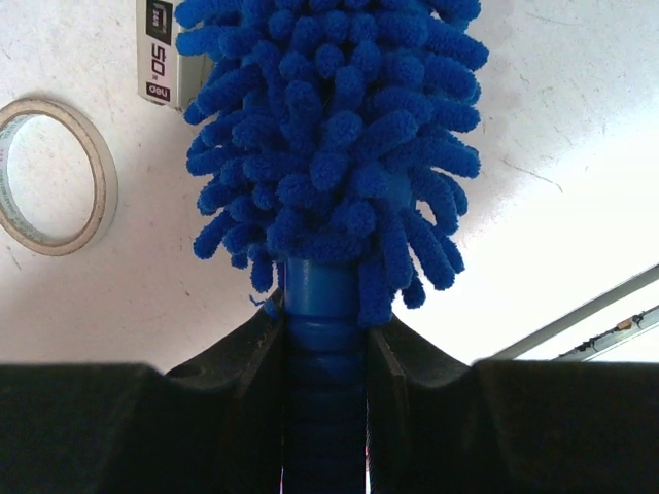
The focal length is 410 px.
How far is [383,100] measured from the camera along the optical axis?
9.8 cm

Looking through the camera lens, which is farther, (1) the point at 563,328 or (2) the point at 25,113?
(2) the point at 25,113

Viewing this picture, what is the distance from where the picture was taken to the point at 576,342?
0.195 meters

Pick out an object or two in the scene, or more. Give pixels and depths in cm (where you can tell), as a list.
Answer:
- white table (556,103): 17.5 cm
- beige tape ring (46,174)
- fluffy bright-blue chenille duster (330,133): 9.7 cm

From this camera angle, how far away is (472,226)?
0.195m

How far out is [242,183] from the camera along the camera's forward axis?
109 millimetres

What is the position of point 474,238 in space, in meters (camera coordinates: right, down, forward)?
(0.070, -0.004, 0.196)

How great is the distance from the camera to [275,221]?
0.341ft

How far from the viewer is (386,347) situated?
0.090 m

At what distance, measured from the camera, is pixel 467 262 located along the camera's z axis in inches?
7.84

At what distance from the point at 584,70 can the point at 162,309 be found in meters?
0.253

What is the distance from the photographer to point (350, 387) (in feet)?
0.359

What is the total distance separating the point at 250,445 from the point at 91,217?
220 mm

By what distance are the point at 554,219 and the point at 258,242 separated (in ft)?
0.469

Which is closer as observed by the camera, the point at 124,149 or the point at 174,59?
the point at 174,59

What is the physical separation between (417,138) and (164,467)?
0.293 feet

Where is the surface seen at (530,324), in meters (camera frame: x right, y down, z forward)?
(0.099, 0.039, 0.198)

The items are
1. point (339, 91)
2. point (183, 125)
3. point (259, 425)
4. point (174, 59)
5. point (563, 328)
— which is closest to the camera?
point (259, 425)
